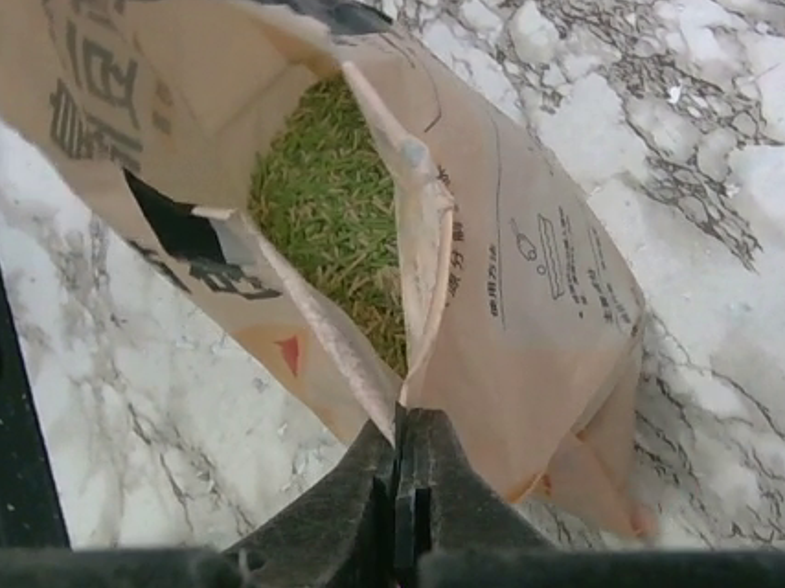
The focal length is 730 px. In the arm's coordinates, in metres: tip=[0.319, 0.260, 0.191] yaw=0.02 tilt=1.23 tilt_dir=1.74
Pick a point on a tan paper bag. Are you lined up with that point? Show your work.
Tan paper bag: at (513, 298)
Where the gripper would land if it went straight down: (407, 419)
Error right in the image ≈ 0.019 m
Error up in the image ≈ 0.031 m
Image right, in the arm's axes = (cos(yaw), sin(yaw)) = (cos(0.02), sin(0.02)) = (1.000, 0.020)
Image up, in the arm's axes = (-sin(yaw), cos(yaw)) = (-0.020, 1.000)
Move = error right * image right + error up * image up = 0.019 * (1.000, 0.020) + 0.031 * (-0.020, 1.000) = (0.018, 0.031) m
New position = tip + move = (0.319, 0.260) + (0.018, 0.031) = (0.337, 0.291) m
Length of the move = sqrt(0.018^2 + 0.031^2) = 0.036 m
Lined up (within 0.02 m)? 0.036 >= 0.02, so no
